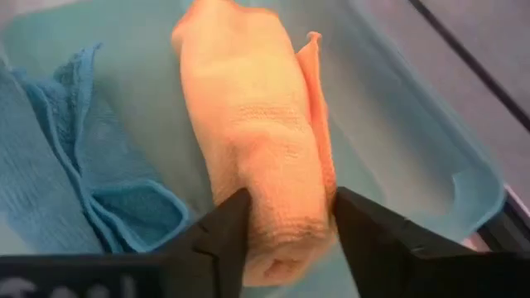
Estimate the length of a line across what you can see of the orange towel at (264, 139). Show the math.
Physical size ≈ 5.8 cm
Opposite edges: (199, 146), (328, 133)
Size in the image = √((328 − 199)² + (146 − 133)²) = 130 px
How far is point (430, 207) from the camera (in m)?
0.168
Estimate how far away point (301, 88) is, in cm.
12.5
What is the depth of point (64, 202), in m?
0.118
